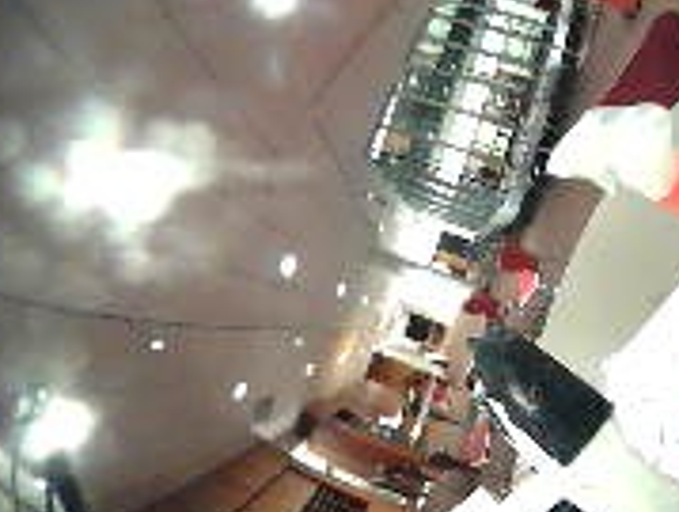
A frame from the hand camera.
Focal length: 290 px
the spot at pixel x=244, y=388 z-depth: 371.8 cm
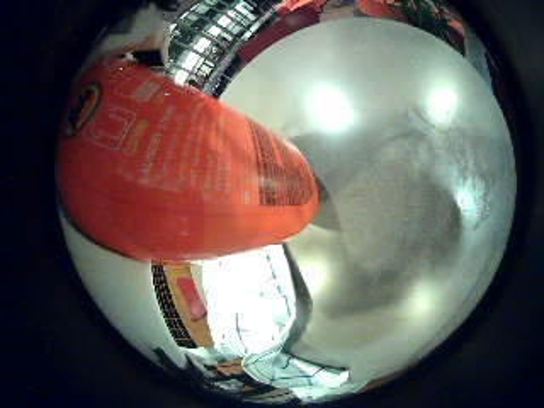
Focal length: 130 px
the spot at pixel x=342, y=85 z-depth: 12.9 cm
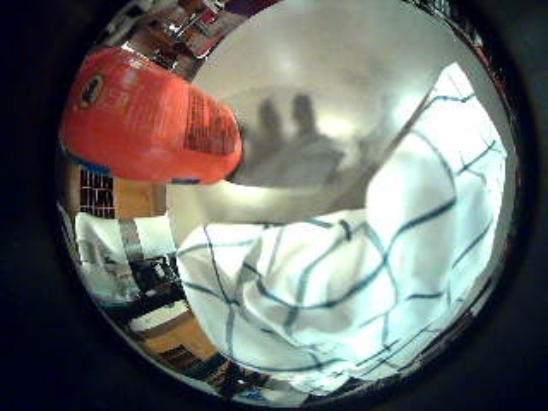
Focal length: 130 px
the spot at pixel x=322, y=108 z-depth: 10.2 cm
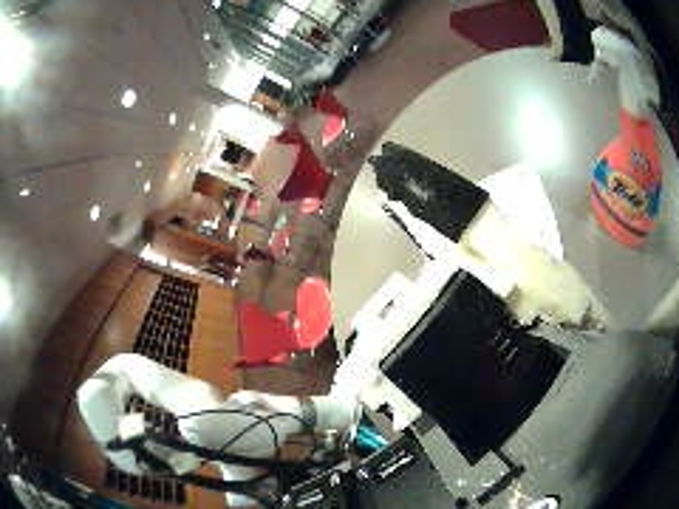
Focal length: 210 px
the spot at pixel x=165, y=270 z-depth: 367.1 cm
